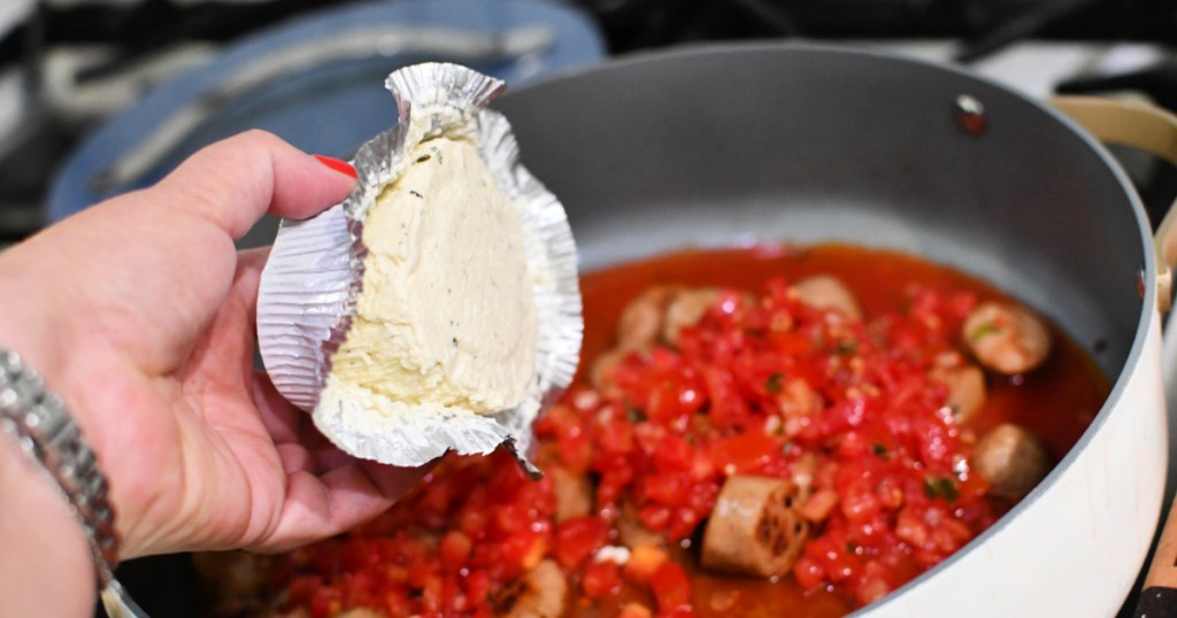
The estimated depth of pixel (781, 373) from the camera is 495 millimetres.
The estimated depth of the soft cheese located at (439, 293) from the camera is 410 millimetres.
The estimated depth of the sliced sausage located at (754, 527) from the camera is 447 millimetres.
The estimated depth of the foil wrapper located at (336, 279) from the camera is 396 millimetres.
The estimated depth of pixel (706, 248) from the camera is 597 millimetres.
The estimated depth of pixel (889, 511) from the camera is 463 millimetres.
